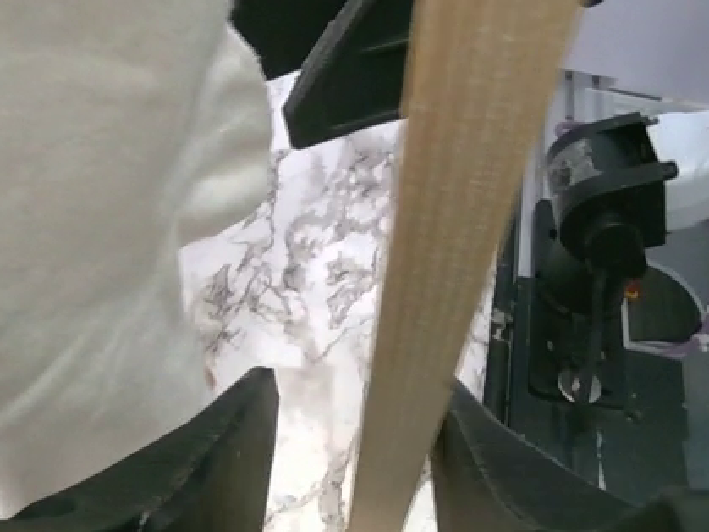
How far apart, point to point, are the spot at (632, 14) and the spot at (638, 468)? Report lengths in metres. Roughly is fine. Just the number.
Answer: 0.46
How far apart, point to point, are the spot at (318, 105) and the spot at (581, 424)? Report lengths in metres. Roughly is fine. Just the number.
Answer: 0.32
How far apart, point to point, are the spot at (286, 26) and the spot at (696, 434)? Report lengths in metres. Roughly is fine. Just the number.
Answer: 0.38
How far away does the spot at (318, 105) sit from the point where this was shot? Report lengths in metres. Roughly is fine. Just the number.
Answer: 0.22
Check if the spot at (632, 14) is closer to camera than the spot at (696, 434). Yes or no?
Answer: no
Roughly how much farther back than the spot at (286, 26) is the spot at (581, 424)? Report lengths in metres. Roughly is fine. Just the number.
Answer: 0.14
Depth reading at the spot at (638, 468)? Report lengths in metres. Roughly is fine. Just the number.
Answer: 0.42
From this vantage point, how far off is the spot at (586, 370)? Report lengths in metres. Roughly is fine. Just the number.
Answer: 0.46
